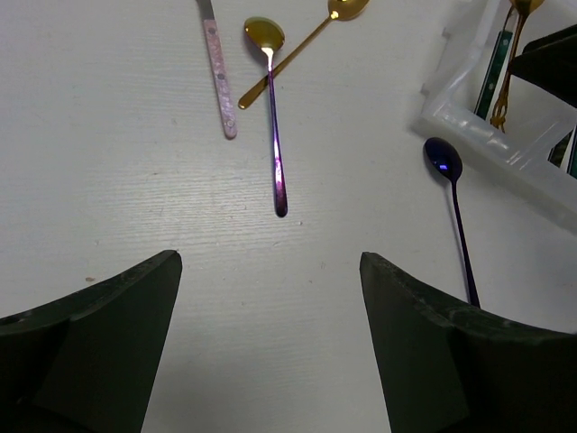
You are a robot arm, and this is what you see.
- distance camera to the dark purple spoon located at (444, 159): 378 mm
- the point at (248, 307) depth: 310 mm
